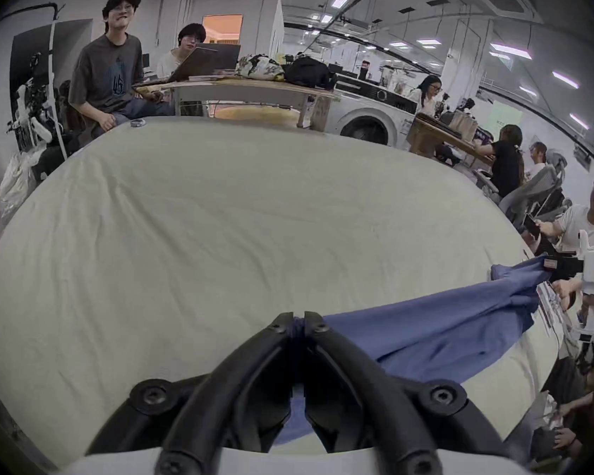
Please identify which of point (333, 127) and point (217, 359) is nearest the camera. point (217, 359)
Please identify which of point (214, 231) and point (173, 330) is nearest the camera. point (173, 330)
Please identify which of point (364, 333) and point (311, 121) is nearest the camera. point (364, 333)
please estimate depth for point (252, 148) about 21.1 in
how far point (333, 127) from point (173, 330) about 49.5 in
